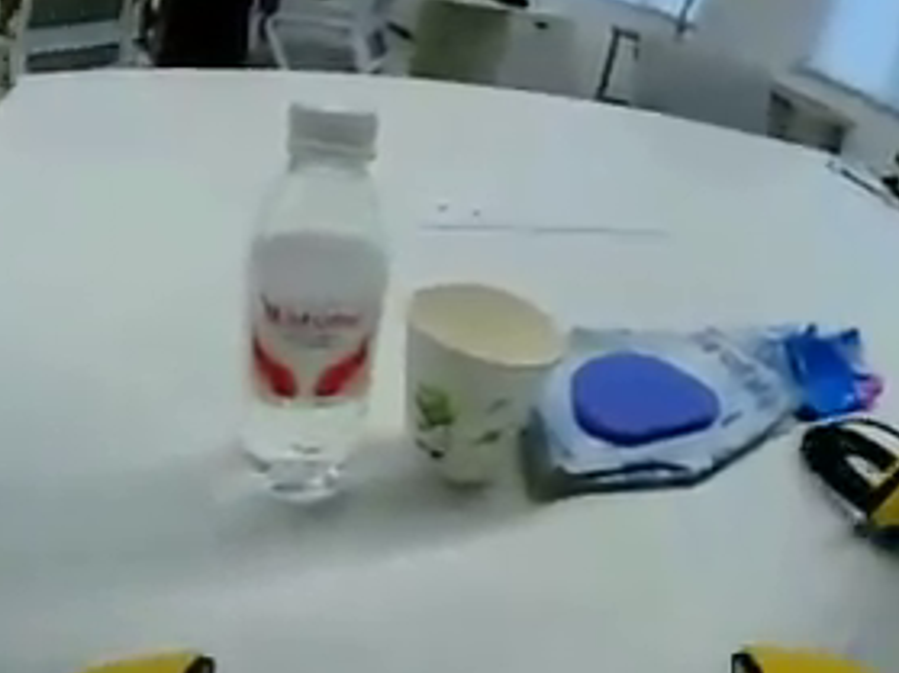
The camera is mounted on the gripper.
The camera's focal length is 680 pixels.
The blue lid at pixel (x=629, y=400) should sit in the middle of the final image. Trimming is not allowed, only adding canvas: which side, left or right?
right
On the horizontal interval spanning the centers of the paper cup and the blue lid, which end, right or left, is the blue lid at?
right
